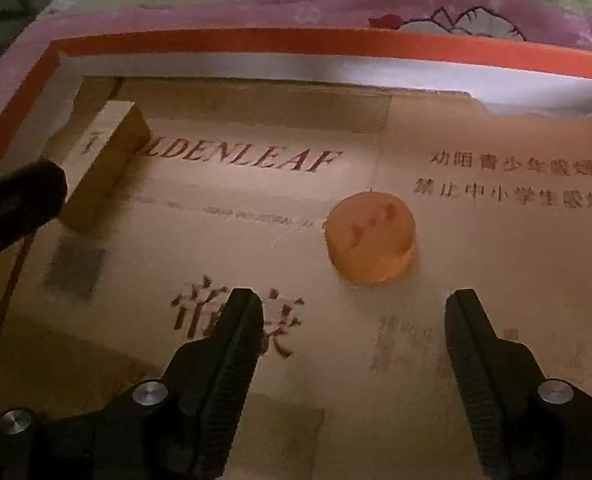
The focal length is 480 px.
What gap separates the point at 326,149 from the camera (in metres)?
0.190

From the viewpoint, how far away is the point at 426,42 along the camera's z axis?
0.171 metres

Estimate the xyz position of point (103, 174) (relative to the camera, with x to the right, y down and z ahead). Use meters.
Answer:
(-0.085, -0.026, 0.196)

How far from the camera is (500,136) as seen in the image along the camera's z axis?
0.174 m

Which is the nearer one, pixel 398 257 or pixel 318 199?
pixel 398 257

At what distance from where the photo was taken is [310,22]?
0.235 metres

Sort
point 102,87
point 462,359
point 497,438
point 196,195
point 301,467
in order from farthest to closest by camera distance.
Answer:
point 102,87
point 196,195
point 301,467
point 462,359
point 497,438

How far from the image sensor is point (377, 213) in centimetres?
15.5

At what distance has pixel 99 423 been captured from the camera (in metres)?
0.077

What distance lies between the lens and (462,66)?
0.175 m

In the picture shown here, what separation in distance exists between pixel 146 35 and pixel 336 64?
95mm

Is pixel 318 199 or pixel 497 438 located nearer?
pixel 497 438

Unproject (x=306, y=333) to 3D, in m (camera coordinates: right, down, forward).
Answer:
(0.003, 0.031, 0.156)

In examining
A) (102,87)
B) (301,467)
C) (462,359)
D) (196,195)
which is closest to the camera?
(462,359)

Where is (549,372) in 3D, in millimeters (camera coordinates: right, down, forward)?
(78, 44, 132)

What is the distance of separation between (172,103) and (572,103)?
0.184m

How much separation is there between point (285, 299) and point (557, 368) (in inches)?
3.65

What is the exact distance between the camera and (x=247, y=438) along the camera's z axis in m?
0.146

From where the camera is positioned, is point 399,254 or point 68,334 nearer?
point 399,254

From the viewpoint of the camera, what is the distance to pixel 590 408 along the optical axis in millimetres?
70

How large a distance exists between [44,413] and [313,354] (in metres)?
0.112

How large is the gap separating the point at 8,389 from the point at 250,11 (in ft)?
0.766

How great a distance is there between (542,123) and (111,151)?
0.603 ft
